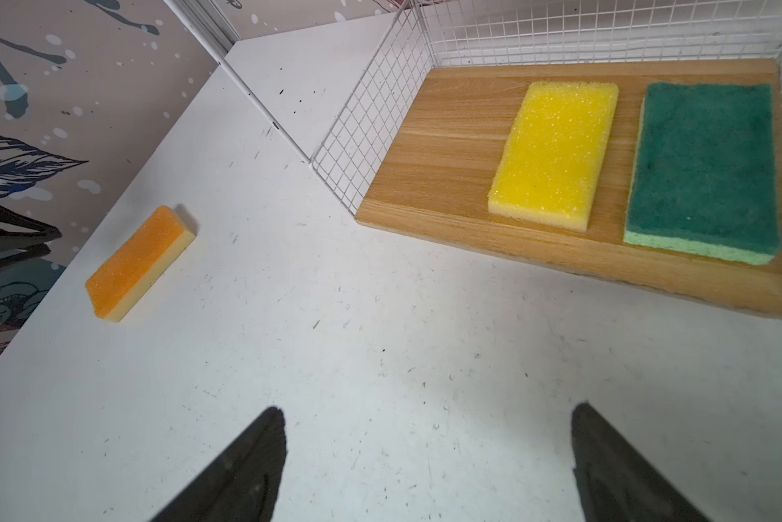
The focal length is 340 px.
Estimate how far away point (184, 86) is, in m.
0.62
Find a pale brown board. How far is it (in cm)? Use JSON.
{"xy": [427, 192], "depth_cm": 28.9}
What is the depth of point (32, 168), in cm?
46.7
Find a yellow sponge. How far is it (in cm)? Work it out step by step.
Location: (547, 174)
Opposite edges: (508, 138), (602, 160)
Apparent size = √((602 − 508)² + (160 − 138)²) = 97 px
True size ≈ 6.8 cm
Distance = focal length × true size / apparent size = 340 × 6.8 / 97 = 23.8 cm
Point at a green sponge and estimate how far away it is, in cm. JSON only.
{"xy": [703, 207], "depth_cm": 19.1}
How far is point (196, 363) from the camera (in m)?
0.30
